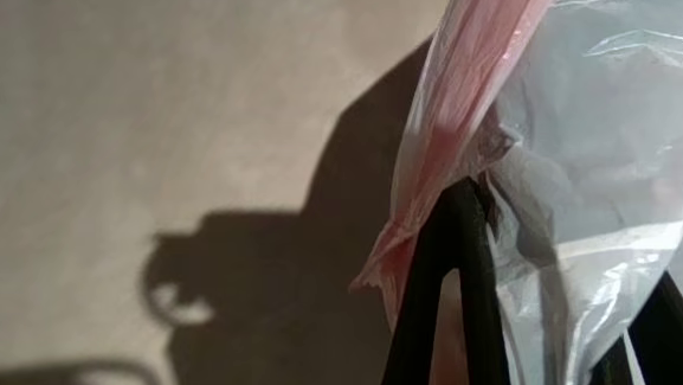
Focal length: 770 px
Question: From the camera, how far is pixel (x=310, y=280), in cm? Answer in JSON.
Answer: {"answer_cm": 40.0}

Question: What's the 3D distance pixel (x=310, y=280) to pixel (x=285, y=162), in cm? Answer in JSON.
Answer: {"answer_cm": 6.3}

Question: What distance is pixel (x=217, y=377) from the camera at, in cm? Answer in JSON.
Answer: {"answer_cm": 39.5}

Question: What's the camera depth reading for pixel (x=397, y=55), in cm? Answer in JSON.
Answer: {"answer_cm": 41.8}

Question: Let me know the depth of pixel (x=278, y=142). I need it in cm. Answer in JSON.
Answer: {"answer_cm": 41.8}

